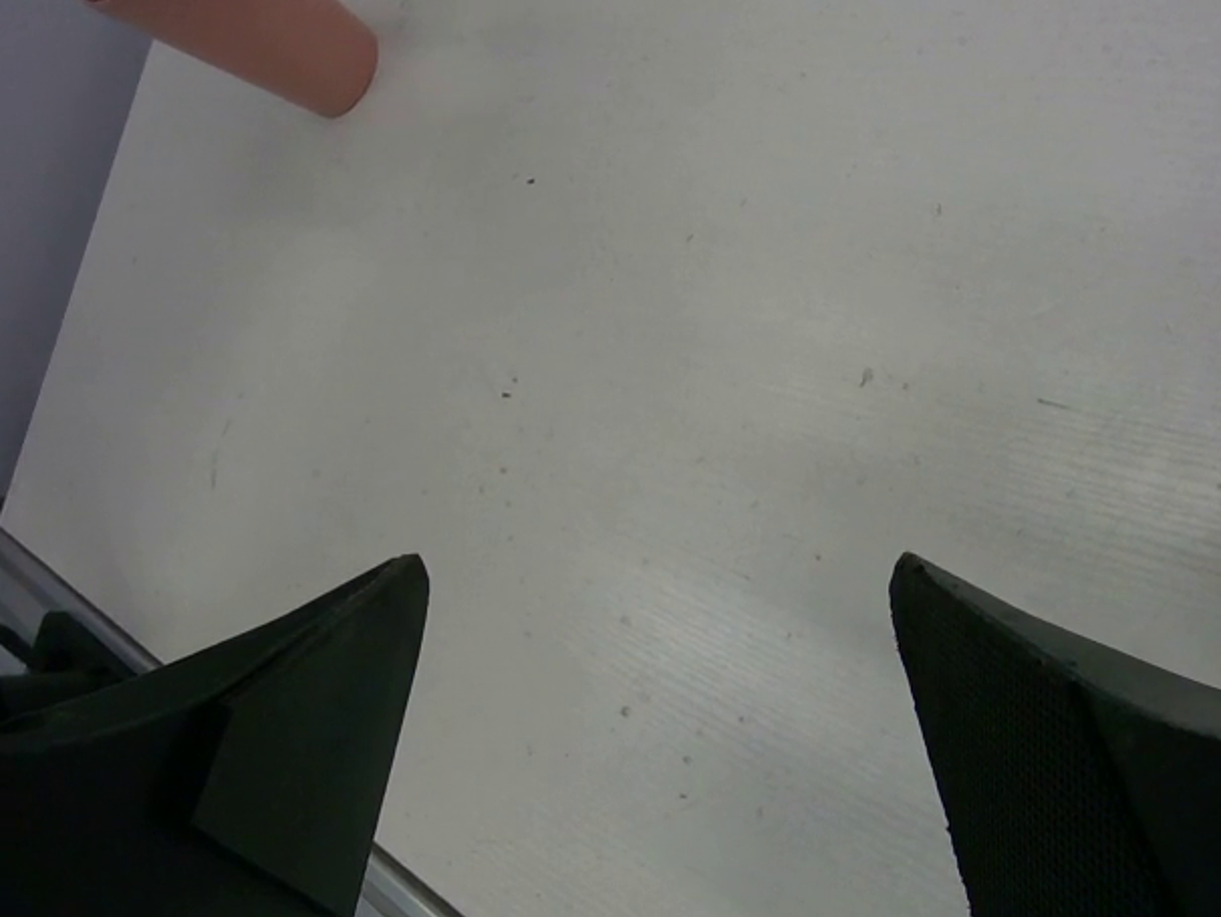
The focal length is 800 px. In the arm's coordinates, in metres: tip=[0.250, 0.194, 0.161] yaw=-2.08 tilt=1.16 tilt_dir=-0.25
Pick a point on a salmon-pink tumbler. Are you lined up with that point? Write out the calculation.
Salmon-pink tumbler: pixel (262, 23)
Spot straight below the gripper: (874, 588)
Error right in the picture ≈ -0.275 m
Error up in the picture ≈ 0.290 m
Picture right, in the arm's axes = (cos(yaw), sin(yaw)) = (cos(-2.08), sin(-2.08)) = (-0.487, -0.873)
Picture up, in the arm's axes = (-sin(yaw), cos(yaw)) = (0.873, -0.487)
Move = error right × picture right + error up × picture up = -0.275 × (-0.487, -0.873) + 0.290 × (0.873, -0.487) = (0.387, 0.099) m
New position = tip + move = (0.250, 0.194) + (0.387, 0.099) = (0.637, 0.293) m
Length of the move = √(0.387² + 0.099²) = 0.399 m
Lined up (within 0.02 m)? 0.399 ≥ 0.02, so no
